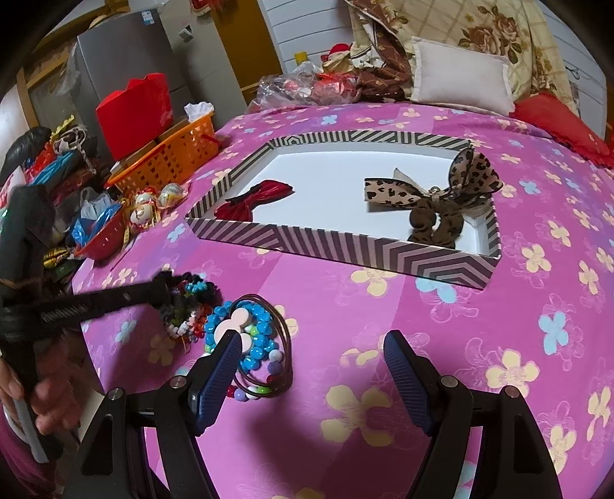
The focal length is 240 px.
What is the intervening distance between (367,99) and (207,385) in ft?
3.21

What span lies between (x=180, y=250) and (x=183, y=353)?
159mm

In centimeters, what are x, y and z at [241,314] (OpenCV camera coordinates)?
(-5.2, 3.2, 17.3)

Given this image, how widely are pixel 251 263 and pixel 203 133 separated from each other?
1.518ft

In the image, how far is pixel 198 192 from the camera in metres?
0.40

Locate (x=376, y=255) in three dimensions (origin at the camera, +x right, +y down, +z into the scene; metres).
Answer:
(0.050, -0.013, 0.172)

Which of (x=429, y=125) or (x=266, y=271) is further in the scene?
(x=429, y=125)

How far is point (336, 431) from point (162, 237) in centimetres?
36.5

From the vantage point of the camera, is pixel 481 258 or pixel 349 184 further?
pixel 349 184

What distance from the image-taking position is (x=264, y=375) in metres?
0.15

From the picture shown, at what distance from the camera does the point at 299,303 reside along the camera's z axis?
0.19 m

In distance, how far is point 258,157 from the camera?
1.163 ft

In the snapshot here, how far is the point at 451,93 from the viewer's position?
532 mm

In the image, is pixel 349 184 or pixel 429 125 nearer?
pixel 349 184

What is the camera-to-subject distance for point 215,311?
185 mm

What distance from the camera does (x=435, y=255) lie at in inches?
5.66

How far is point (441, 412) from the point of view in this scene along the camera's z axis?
58mm

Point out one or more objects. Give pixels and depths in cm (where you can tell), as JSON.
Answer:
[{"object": "white pillow", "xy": [461, 76]}, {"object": "red bowl", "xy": [102, 238]}, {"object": "white mouse-head charm", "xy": [225, 326]}, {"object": "red bow", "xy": [253, 197], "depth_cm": 28.3}, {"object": "leopard-print bow scrunchie", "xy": [434, 200], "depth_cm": 19.5}, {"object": "orange basket", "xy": [172, 157], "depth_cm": 43.5}]
